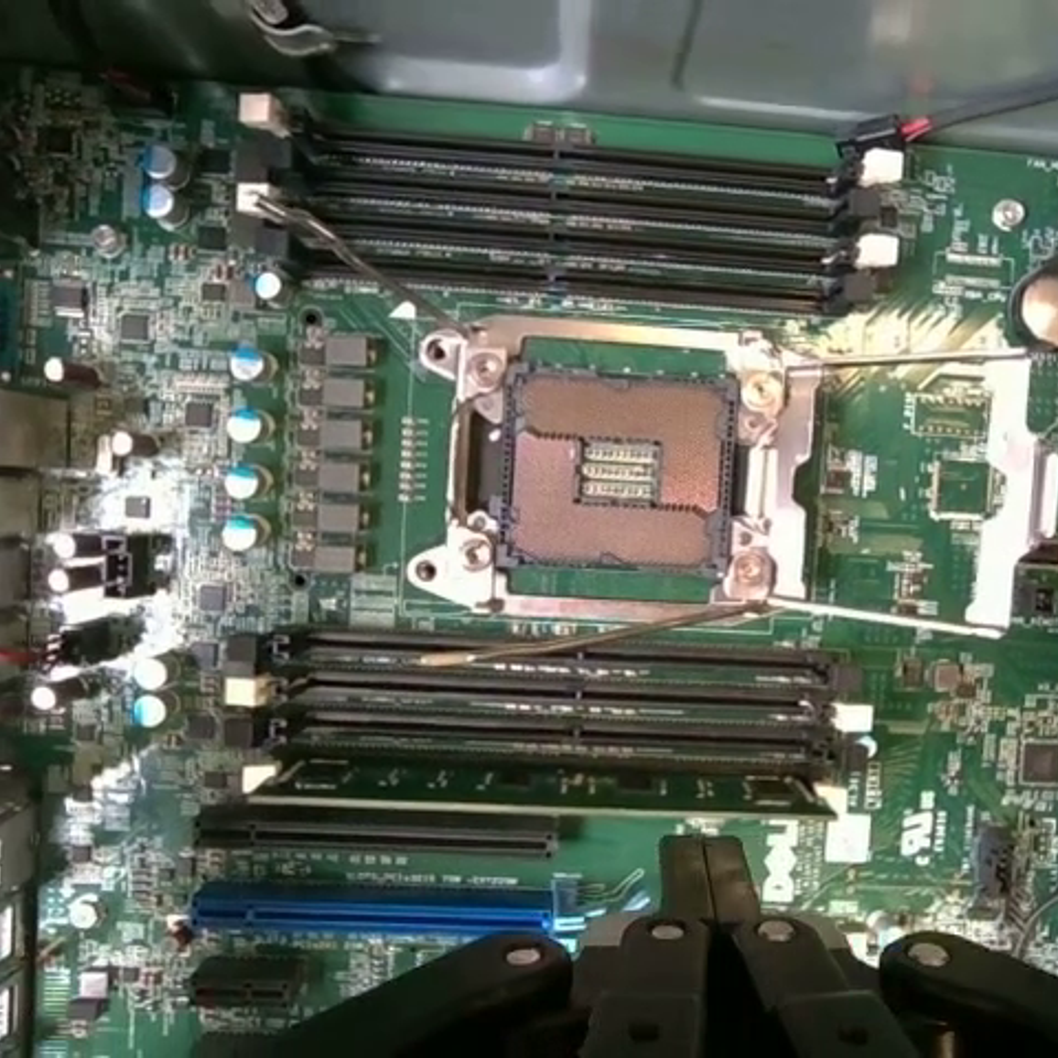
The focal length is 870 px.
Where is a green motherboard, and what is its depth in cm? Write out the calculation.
Location: (957, 794)
Edge pixels: (501, 894), (560, 114)
Apparent span = √((560 - 501)² + (894 - 114)²) = 782 px
True span ≈ 20.3 cm
Distance from the camera = focal length × true span / apparent span = 870 × 20.3 / 782 = 22.6 cm
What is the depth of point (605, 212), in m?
0.219
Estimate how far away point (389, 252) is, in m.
0.217
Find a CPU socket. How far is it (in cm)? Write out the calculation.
Location: (589, 463)
Edge pixels: (450, 461), (791, 483)
Apparent span = √((791 - 450)² + (483 - 461)²) = 342 px
True span ≈ 8.6 cm
Distance from the camera = focal length × true span / apparent span = 870 × 8.6 / 342 = 21.9 cm
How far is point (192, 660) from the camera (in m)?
0.221
